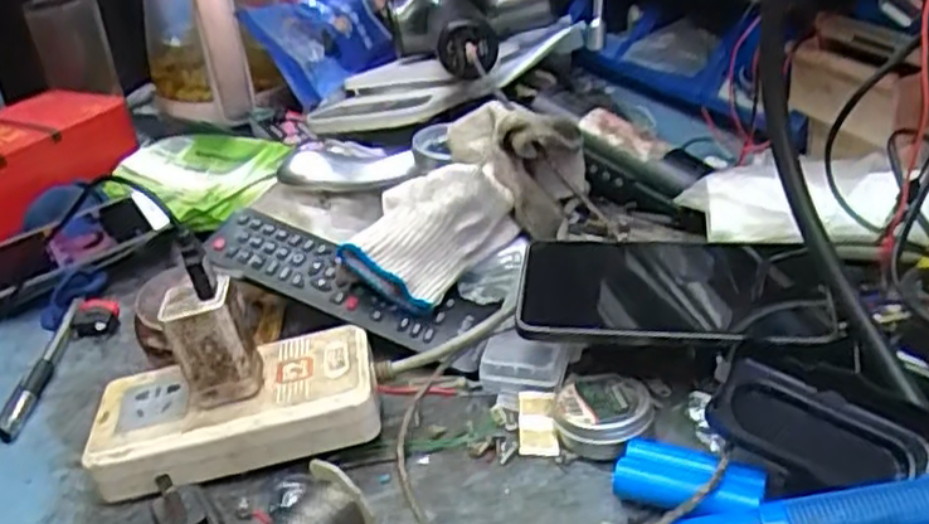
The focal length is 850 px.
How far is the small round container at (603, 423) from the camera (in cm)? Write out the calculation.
Edges: (552, 418), (655, 418)
Real size ≈ 5.4 cm
Apparent size = 655 − 552 = 103 px
Depth = focal length × real size / apparent size = 850 × 5.4 / 103 = 44.6 cm
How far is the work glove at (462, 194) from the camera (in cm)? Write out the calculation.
Edges: (389, 300), (570, 119)
Real size ≈ 16.4 cm
Apparent size = √((570 − 389)² + (300 − 119)²) = 256 px
Depth = focal length × real size / apparent size = 850 × 16.4 / 256 = 54.5 cm
